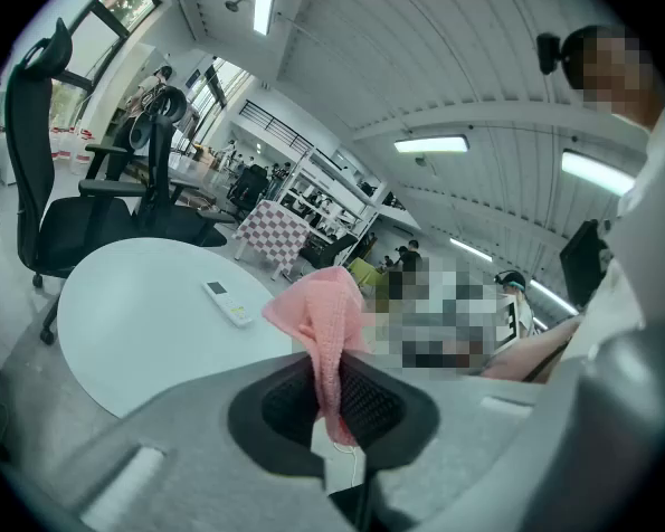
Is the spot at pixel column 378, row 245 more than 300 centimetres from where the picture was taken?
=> Yep
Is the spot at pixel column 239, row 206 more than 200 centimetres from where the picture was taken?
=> Yep
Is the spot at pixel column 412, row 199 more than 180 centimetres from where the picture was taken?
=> Yep
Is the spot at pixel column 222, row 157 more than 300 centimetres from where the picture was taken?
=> Yep
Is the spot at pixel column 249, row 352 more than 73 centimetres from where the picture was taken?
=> Nope
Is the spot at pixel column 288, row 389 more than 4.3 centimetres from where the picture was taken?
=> Yep
